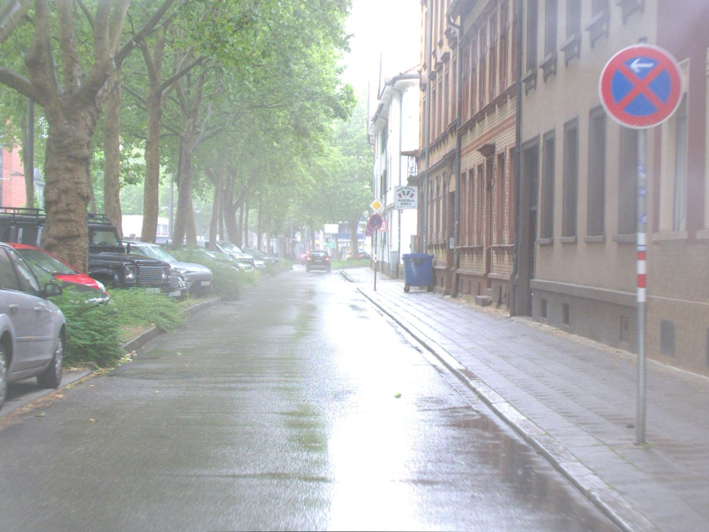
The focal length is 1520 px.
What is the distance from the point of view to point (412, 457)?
10.9m

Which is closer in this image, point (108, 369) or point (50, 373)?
point (50, 373)

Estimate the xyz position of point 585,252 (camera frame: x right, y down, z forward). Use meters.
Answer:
(3.78, -0.22, 24.95)

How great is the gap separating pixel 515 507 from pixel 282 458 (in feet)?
7.19

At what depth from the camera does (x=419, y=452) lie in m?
10.8

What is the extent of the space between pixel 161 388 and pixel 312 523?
7.58 metres

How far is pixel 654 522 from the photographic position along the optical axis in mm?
8156

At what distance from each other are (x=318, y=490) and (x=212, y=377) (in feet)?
24.9

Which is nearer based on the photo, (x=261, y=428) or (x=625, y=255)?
(x=261, y=428)

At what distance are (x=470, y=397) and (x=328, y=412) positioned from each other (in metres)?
2.13

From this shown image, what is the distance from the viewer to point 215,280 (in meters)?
41.6

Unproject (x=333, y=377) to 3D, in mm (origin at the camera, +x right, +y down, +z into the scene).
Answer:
(-229, 1237, 16937)

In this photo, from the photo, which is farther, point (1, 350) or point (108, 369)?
point (108, 369)

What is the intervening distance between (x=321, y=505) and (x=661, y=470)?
8.88 ft

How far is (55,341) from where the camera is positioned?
47.8ft

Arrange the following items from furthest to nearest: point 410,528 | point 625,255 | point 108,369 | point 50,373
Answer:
point 625,255
point 108,369
point 50,373
point 410,528

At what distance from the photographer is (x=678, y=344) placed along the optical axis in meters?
17.9

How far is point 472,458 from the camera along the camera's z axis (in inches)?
424

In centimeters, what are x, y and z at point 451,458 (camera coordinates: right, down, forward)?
(69, 135, 1077)

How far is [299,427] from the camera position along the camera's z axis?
40.0ft

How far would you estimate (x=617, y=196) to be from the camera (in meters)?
23.3

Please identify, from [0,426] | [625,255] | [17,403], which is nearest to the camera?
[0,426]

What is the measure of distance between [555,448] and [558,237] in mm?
16520
